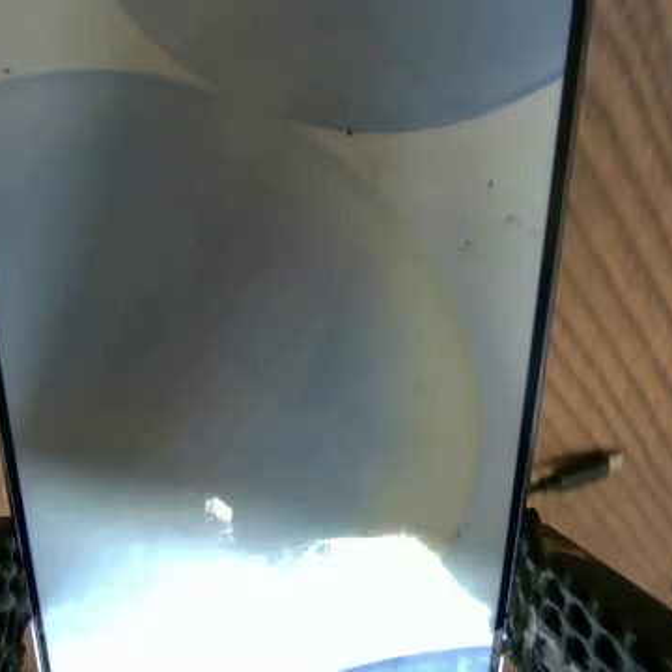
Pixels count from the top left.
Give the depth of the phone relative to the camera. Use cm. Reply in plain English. Its depth is about 7.7 centimeters.
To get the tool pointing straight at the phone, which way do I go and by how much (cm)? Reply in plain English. Shift 0.1 centimeters to the left and 4.1 centimeters up.
